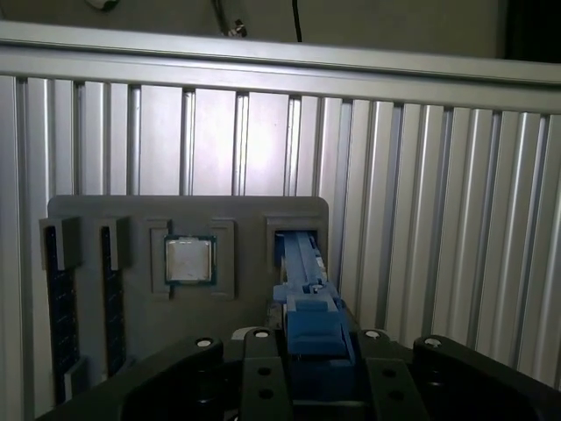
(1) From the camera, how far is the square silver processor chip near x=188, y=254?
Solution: Around 9.7 in.
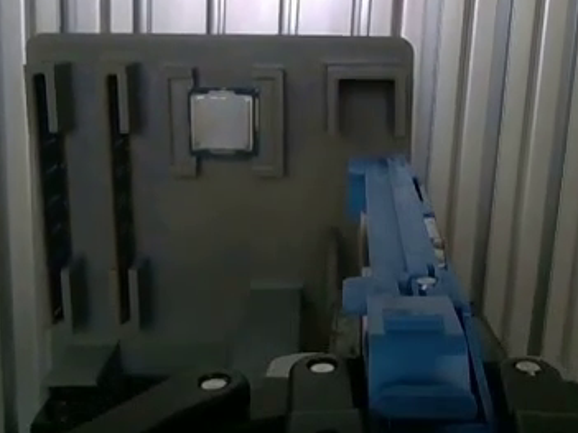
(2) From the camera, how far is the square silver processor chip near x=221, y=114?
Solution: Around 13.4 in.
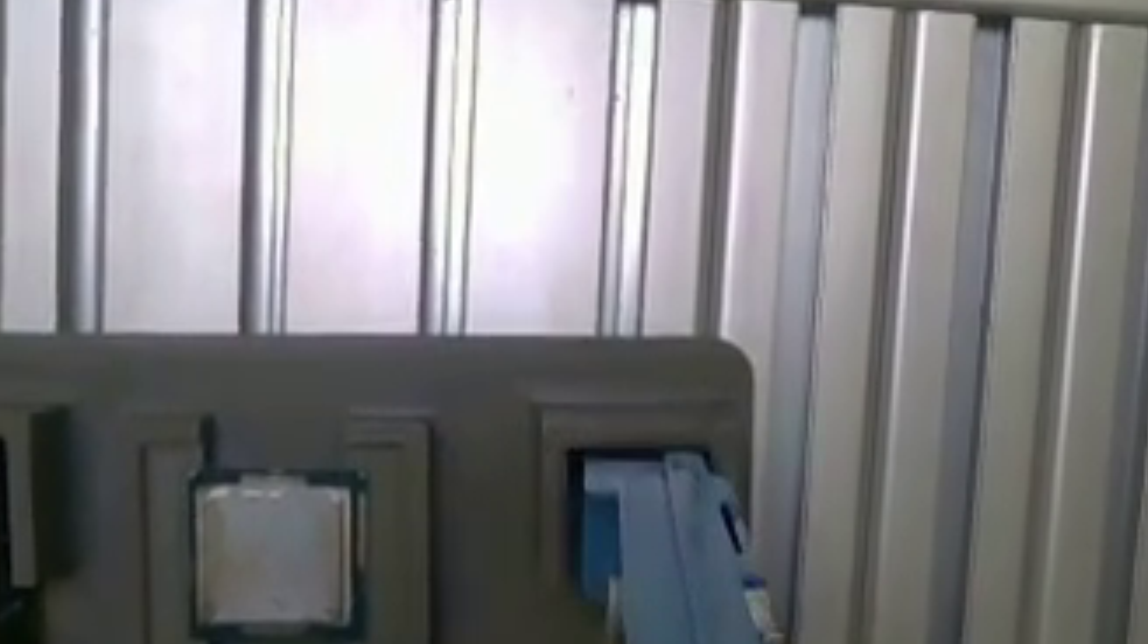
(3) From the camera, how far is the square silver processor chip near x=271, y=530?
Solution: Around 11.3 in.
